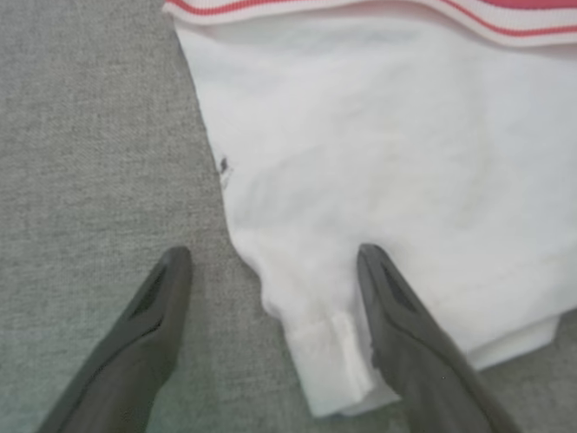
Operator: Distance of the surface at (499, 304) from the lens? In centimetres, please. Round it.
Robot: Roughly 10 centimetres from the viewpoint.
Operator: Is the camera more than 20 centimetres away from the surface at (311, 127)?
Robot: no
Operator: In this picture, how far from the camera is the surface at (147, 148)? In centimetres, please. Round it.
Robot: Maybe 11 centimetres.
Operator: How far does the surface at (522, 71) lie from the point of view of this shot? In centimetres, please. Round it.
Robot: Somewhere near 13 centimetres.
